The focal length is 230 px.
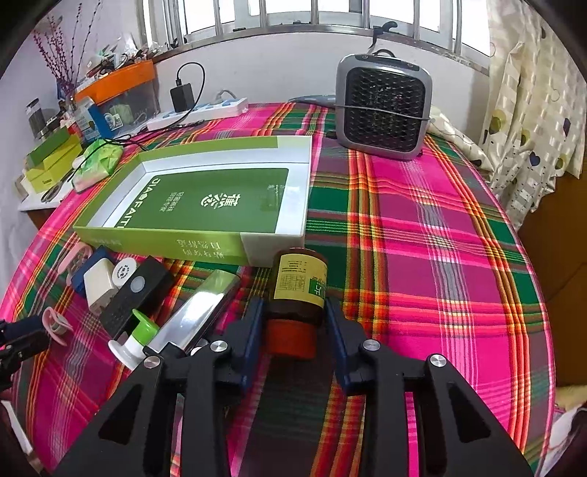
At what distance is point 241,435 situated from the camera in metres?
0.086

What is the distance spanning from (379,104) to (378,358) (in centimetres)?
25.3

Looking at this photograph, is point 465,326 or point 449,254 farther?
point 449,254

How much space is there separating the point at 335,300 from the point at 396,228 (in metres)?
0.103

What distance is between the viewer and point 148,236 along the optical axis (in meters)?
0.143

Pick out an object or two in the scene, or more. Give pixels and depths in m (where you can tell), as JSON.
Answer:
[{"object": "white charger", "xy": [98, 280]}, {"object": "grey heater", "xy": [382, 107], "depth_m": 0.206}, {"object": "black remote", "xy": [138, 294], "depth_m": 0.121}, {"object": "green cap", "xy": [145, 331], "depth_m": 0.103}, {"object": "green box tray", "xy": [166, 241], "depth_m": 0.146}, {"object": "brown bottle", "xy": [298, 283], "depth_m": 0.109}]

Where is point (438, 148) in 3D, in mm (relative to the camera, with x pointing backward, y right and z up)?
(-299, 250, 166)

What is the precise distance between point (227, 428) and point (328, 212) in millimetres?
177

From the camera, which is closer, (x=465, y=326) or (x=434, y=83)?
(x=465, y=326)

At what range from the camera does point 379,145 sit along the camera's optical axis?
0.788ft

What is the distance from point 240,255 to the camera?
0.149 meters

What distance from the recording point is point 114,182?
0.208 m

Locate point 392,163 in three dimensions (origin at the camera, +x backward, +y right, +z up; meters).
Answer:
(-0.251, 0.126, 0.104)

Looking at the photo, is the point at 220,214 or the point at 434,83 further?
the point at 434,83

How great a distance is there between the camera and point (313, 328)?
0.338 feet

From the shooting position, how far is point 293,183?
21.9cm

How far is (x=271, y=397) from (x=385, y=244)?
0.440 feet

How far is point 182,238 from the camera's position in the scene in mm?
141
